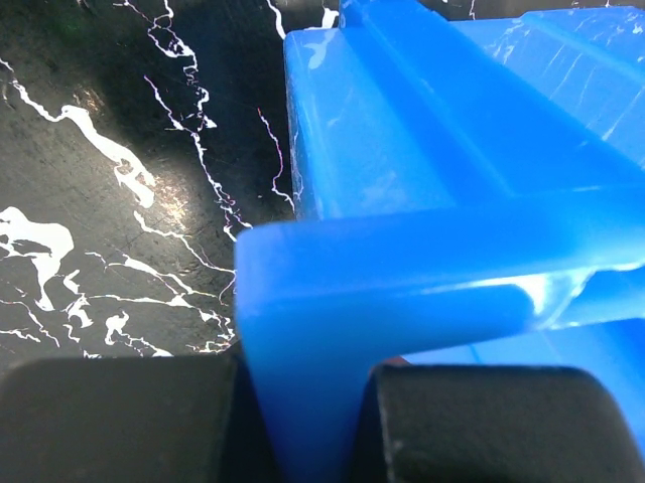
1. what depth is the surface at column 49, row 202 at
About 0.169 metres.
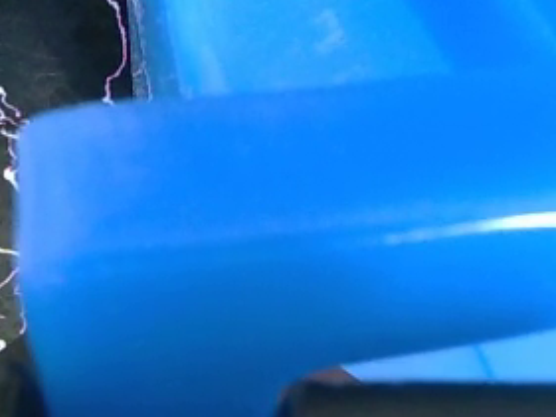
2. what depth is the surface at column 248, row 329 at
About 0.051 metres.
